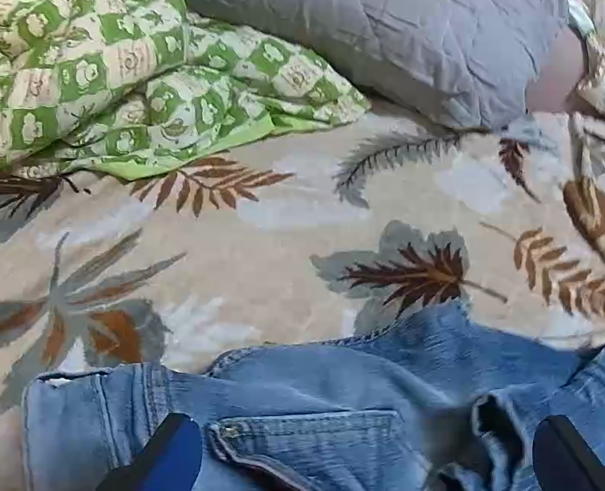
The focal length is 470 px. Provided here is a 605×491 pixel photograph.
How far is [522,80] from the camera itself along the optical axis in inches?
21.10

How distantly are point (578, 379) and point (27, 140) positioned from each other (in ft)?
1.563

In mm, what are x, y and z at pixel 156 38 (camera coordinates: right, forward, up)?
(-142, 403, 197)

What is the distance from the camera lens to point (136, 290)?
1.031ft

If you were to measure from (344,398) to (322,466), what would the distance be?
4.2 cm

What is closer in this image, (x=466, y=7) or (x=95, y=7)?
(x=95, y=7)

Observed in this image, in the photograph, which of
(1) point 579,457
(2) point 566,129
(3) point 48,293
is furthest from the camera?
(2) point 566,129

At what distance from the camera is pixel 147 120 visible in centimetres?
42.0

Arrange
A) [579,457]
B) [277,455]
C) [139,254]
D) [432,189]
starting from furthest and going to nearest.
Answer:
[432,189] > [139,254] > [277,455] > [579,457]

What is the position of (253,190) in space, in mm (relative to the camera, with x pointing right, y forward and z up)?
(-44, 422, 50)

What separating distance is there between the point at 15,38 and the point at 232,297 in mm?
338

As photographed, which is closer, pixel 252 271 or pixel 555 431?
pixel 555 431

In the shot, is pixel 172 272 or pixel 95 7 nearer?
pixel 172 272

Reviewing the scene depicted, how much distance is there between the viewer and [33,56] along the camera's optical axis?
0.359 metres

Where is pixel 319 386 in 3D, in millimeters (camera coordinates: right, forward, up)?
(8, 233, -72)

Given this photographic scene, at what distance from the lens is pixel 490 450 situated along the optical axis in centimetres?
21.0

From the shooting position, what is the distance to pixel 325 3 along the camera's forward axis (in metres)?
0.479

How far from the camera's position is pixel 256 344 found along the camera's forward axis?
29.9cm

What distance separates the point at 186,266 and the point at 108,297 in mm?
63

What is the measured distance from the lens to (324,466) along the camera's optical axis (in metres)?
0.198

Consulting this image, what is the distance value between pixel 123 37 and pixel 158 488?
1.327 ft

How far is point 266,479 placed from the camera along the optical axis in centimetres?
18.2

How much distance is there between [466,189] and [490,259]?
10.7cm
